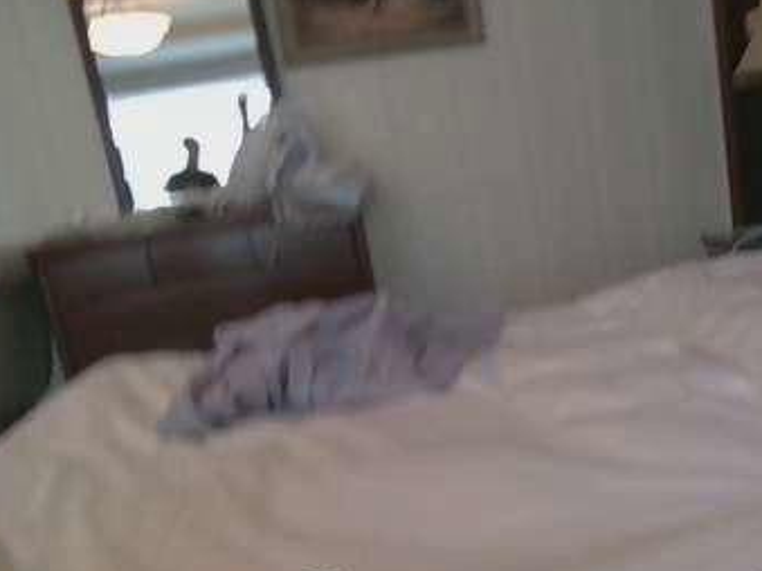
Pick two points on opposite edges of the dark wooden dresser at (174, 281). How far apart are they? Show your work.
Physical size: about 112.6 cm
Opposite edges: (48, 307), (366, 244)
Size in pixels = sqrt((366 - 48)^2 + (307 - 244)^2) = 324 px
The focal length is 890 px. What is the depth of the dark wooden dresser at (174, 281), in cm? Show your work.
Depth = focal length * physical size / size in pixels = 890 * 112.6 / 324 = 309.3 cm
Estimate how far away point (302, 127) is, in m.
3.145
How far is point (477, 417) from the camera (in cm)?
106.9
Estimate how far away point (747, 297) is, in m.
1.274
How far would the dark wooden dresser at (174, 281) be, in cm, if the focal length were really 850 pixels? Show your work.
Depth = focal length * physical size / size in pixels = 850 * 112.6 / 324 = 295.4 cm
